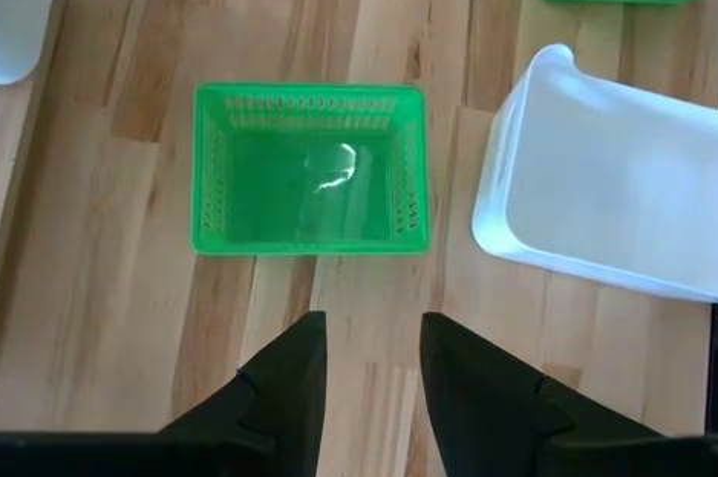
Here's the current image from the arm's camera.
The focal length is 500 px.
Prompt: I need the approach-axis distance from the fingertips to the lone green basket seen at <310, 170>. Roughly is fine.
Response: That'd be 28 centimetres.

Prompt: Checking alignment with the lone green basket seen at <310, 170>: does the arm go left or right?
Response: The lone green basket seen at <310, 170>? left.

